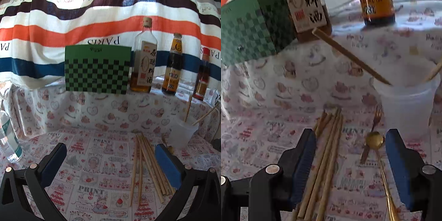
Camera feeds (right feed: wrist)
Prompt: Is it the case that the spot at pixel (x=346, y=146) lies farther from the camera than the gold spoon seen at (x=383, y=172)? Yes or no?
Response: yes

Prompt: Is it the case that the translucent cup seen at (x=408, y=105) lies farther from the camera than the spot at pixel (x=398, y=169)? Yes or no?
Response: yes

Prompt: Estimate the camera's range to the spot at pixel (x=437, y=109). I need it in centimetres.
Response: about 30.6 cm

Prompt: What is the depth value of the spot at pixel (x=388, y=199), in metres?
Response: about 0.210 m

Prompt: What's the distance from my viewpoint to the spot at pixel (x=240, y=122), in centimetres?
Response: about 45.3 cm

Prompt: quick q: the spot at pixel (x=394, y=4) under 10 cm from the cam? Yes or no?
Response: no

